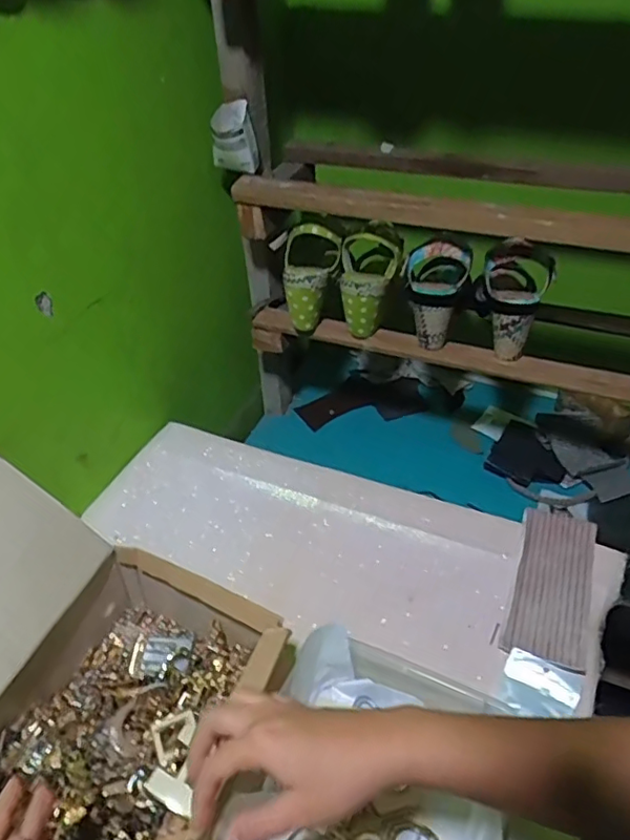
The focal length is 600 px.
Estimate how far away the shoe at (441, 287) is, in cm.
79.1
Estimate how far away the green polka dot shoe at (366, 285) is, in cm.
81.6
